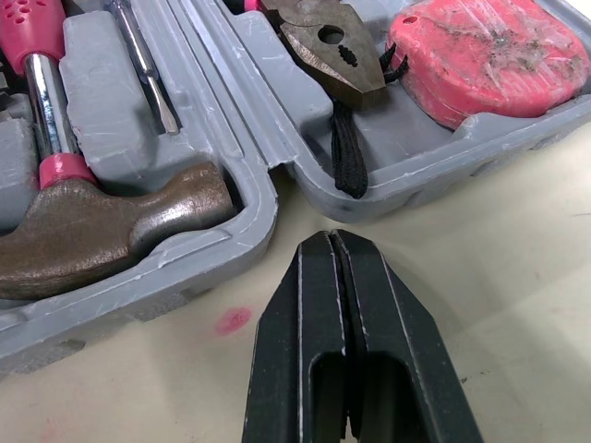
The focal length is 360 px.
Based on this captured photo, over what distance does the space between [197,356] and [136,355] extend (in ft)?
0.048

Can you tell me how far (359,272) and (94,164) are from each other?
7.2cm

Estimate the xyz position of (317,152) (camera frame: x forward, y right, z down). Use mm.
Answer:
(104, 7, -19)

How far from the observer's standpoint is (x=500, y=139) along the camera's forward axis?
9.8 cm

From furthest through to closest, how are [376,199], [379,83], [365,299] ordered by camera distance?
[379,83], [376,199], [365,299]

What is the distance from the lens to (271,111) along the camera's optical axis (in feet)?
0.330

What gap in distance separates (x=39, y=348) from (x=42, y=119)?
2.47 inches

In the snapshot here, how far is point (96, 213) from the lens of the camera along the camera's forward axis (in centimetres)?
8.4

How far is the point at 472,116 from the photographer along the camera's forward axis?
0.103 m

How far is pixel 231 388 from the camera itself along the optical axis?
3.28 inches

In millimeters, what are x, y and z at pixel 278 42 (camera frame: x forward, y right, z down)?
(114, -5, -56)

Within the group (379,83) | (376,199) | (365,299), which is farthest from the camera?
(379,83)

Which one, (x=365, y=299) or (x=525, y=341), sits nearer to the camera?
(x=365, y=299)

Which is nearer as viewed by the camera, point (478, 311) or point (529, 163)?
point (478, 311)

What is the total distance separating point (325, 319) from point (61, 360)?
0.066 meters

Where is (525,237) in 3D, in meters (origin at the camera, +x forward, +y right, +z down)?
(0.103, 0.067, 0.005)

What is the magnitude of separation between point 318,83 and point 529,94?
2.43 inches

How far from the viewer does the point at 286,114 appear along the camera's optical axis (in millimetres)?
99

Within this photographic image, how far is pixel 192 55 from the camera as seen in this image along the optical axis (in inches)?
4.24

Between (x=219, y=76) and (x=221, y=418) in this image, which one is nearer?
(x=221, y=418)

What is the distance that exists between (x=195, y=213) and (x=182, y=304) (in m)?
0.023

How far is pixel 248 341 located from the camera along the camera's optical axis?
88 millimetres

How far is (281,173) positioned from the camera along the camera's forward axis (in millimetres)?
109
